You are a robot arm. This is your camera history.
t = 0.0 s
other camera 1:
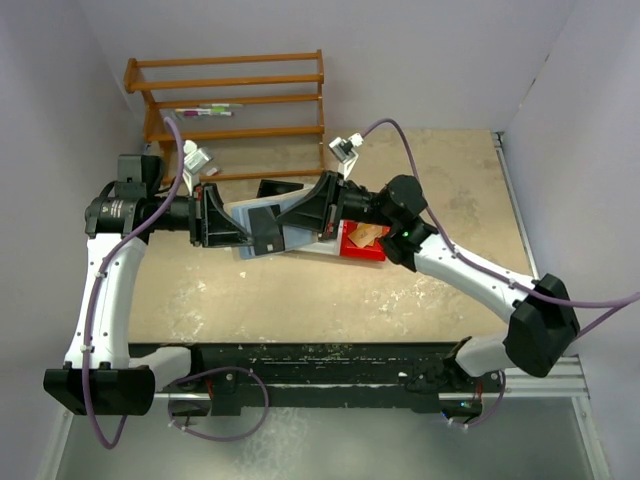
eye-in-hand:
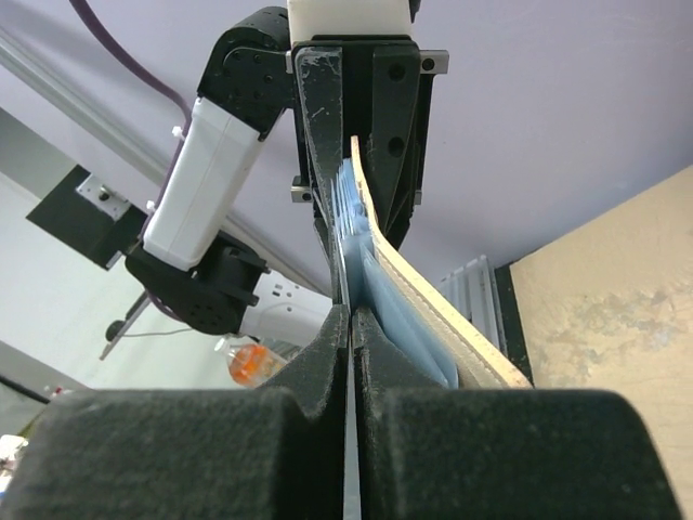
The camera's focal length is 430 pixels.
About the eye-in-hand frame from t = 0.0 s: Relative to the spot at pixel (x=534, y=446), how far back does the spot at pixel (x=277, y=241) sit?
762 mm

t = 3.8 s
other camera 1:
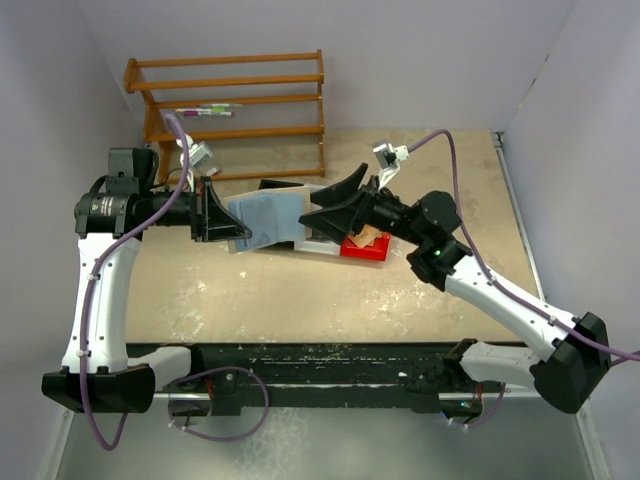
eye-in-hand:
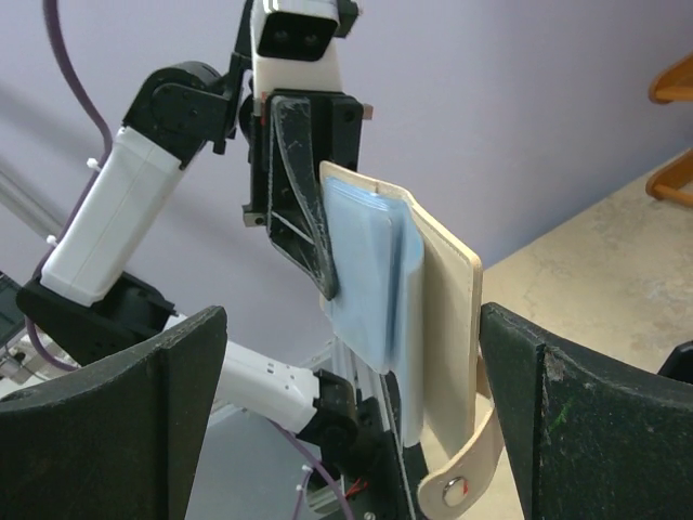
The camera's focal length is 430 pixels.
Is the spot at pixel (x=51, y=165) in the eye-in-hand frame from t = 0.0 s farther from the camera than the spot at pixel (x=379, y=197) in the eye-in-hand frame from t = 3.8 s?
yes

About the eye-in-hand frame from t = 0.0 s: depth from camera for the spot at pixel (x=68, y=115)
654 mm

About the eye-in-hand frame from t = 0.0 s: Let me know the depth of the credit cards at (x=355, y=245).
137 mm

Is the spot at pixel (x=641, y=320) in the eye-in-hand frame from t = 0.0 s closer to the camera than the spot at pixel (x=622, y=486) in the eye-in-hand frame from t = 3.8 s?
no

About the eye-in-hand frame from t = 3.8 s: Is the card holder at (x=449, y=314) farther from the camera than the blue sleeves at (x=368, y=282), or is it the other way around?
the blue sleeves

